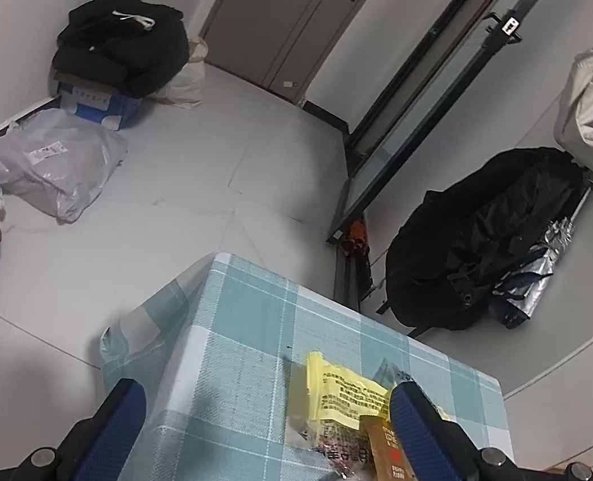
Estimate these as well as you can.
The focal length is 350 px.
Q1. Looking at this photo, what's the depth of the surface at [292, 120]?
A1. 206.9 cm from the camera.

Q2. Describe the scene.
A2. A gripper is over a table covered with a checked cloth, with a few packets or wrappers near its right finger. Beyond the table is a pale tiled floor with bags and a box by the wall on the left. A large black bag-like item is on the right, and there is a grey door at the back.

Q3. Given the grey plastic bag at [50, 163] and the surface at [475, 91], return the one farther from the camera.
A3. The surface at [475, 91], by depth.

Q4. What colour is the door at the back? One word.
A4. Grey

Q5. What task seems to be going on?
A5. The gripper seems to be about to pick up packets or wrappers from the table.

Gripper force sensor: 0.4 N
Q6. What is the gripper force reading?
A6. 0.4 N

